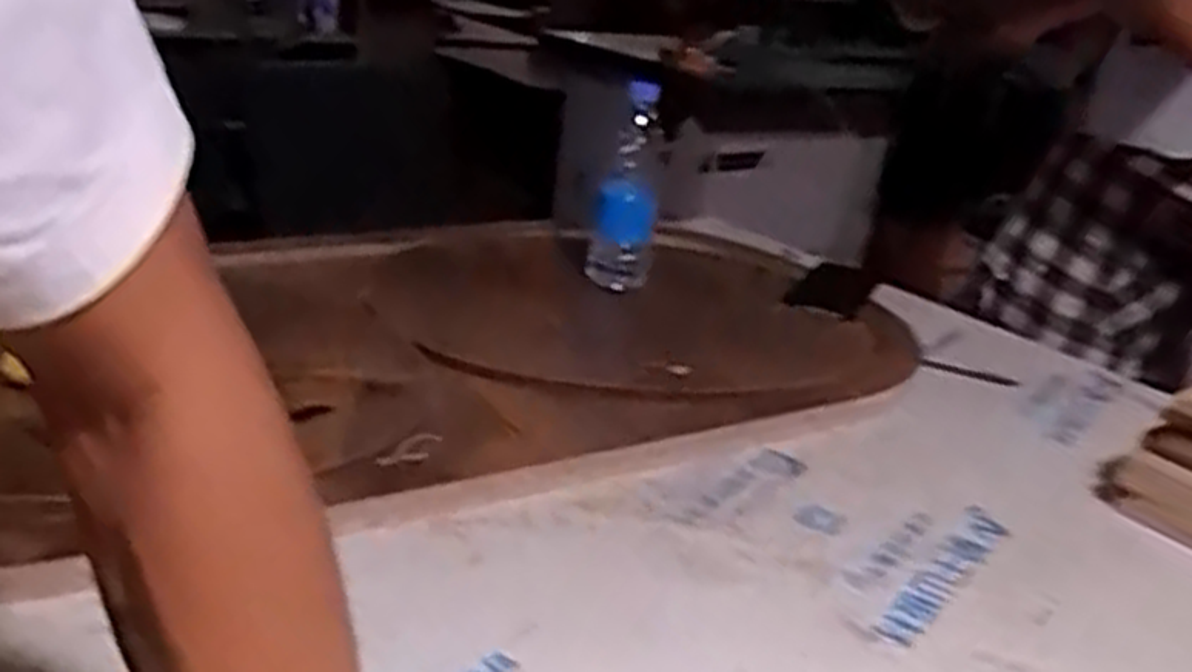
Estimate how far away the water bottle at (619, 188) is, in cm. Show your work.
Opposite edges: (647, 81), (613, 292)
Real size ~ 22.2 cm
Apparent size = sqrt((647 - 613)**2 + (292 - 81)**2) = 214 px
Focal length ~ 1160 px
Distance from the camera = focal length * real size / apparent size = 1160 * 22.2 / 214 = 120.3 cm
